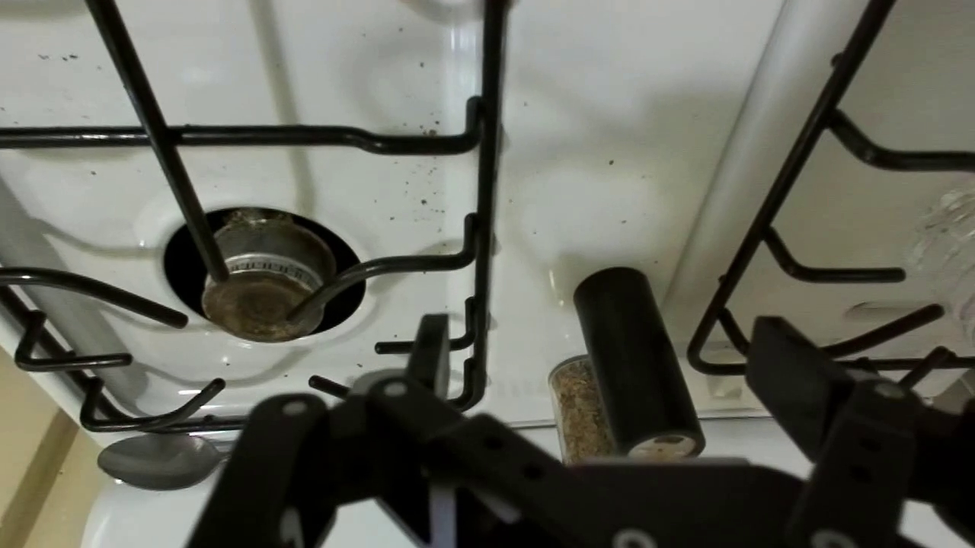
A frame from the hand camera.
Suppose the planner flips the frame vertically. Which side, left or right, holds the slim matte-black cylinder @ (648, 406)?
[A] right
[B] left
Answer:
A
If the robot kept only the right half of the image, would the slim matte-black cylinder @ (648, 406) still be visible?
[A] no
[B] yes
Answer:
B
